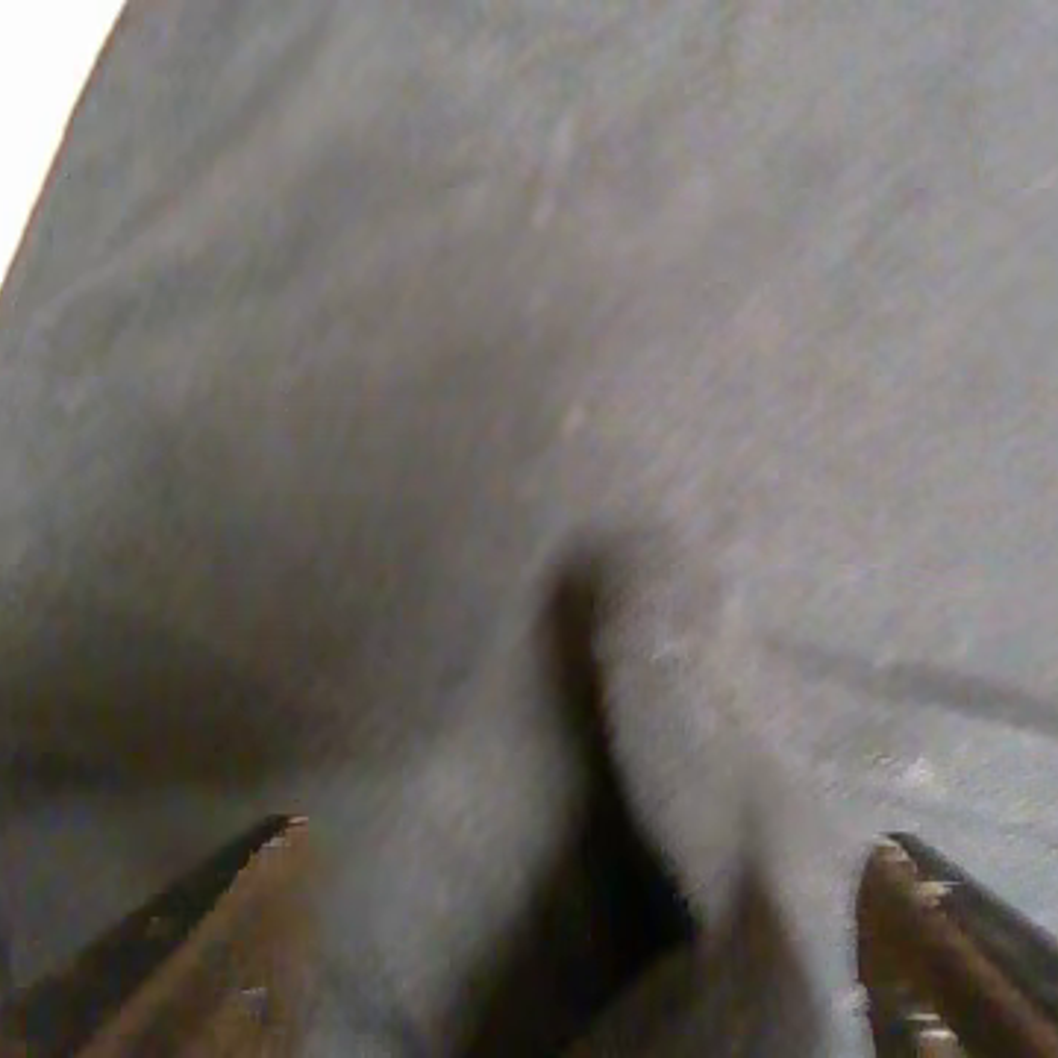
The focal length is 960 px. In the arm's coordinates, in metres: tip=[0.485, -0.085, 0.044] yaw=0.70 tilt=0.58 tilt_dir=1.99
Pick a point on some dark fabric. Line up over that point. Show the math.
Dark fabric: pixel (692, 439)
Where the gripper would land: (528, 790)
Offset right in the picture ≈ 0.026 m
Offset up in the picture ≈ 0.054 m
Picture right, in the arm's axes = (cos(yaw), sin(yaw)) = (cos(0.70), sin(0.70)) = (0.765, 0.644)
Picture up, in the arm's axes = (-sin(yaw), cos(yaw)) = (-0.644, 0.765)
Move = offset right × picture right + offset up × picture up = 0.026 × (0.765, 0.644) + 0.054 × (-0.644, 0.765) = (-0.015, 0.058) m
New position = tip + move = (0.485, -0.085) + (-0.015, 0.058) = (0.470, -0.027) m
Length of the move = √((-0.015)² + 0.058²) = 0.060 m
Lined up to begin with (within 0.02 m)? 0.060 ≥ 0.02, so no
